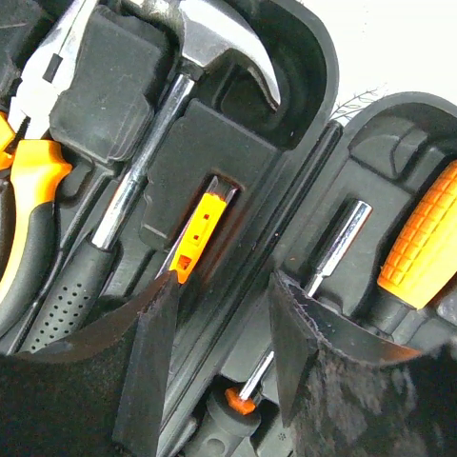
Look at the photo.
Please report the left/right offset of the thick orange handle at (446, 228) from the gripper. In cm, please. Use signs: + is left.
-8.8
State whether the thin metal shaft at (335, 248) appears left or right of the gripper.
right
